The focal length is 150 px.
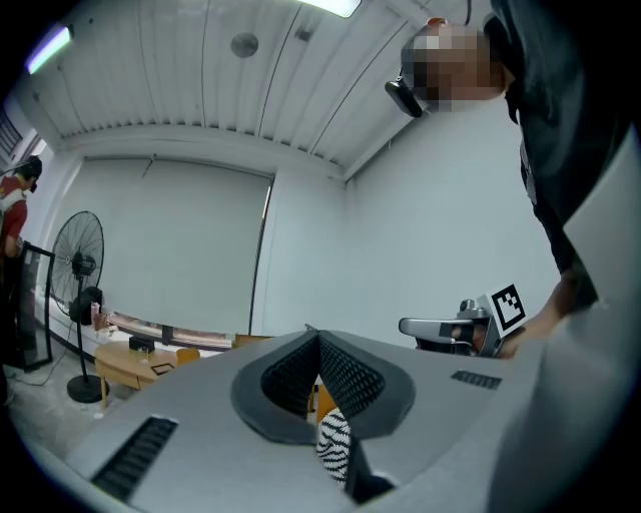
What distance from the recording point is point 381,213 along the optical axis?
1.593 metres

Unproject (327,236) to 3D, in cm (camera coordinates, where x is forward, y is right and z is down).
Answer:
(189.7, 10.1, -24.7)

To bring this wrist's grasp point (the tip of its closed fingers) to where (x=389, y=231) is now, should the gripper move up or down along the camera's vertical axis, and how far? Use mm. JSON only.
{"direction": "up", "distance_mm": 306}

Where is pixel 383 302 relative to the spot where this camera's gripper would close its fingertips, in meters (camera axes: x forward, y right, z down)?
(1.237, 0.603, 0.383)

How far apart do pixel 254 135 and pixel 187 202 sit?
1.210m

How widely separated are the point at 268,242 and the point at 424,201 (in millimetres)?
1585

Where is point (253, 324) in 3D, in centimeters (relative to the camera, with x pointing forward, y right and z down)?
(130.3, -61.8, 64.4)

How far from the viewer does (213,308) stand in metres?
1.302

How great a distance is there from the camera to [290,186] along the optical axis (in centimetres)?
184.8

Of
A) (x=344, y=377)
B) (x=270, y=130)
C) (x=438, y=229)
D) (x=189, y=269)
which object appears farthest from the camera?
(x=270, y=130)

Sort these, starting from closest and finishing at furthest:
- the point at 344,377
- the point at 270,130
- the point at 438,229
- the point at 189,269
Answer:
the point at 344,377
the point at 438,229
the point at 189,269
the point at 270,130

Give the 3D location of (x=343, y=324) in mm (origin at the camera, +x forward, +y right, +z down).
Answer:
(1661, 279, 789)

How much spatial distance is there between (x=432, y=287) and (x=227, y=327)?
1.888 m

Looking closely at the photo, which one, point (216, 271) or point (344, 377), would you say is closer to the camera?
point (344, 377)

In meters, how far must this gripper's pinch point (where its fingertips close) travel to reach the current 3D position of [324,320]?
1.614

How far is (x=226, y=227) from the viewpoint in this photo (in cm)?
153.9

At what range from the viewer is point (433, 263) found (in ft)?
3.387

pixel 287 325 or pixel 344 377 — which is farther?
pixel 287 325

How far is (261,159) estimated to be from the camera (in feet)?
5.613

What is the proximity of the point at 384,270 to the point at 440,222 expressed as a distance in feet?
2.182

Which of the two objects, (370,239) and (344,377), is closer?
(344,377)

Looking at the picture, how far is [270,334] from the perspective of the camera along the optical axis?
52.28 inches

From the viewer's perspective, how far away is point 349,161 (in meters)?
2.095

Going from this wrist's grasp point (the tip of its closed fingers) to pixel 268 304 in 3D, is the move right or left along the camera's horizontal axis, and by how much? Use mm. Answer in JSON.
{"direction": "left", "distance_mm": 499}

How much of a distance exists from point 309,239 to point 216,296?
1.192 meters

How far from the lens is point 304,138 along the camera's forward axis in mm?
1737

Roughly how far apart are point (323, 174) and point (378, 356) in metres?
2.451
